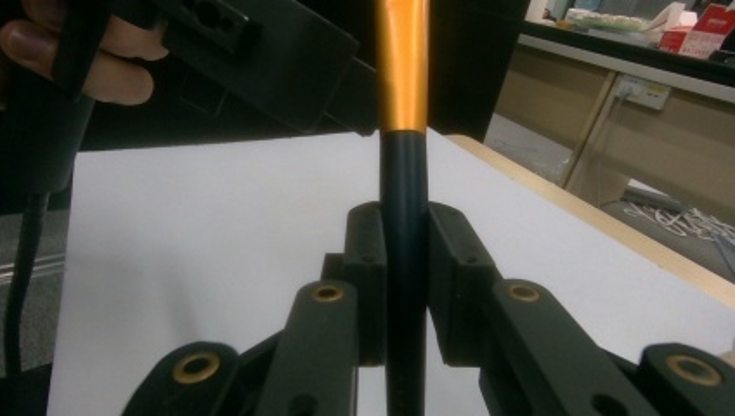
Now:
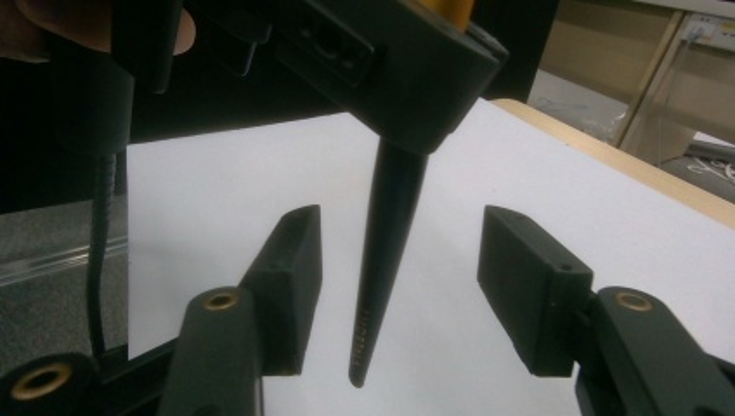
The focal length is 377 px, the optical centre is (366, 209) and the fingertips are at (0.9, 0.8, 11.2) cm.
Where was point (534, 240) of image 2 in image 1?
[455, 234]
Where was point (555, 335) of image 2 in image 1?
[464, 326]
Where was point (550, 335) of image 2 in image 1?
[460, 326]
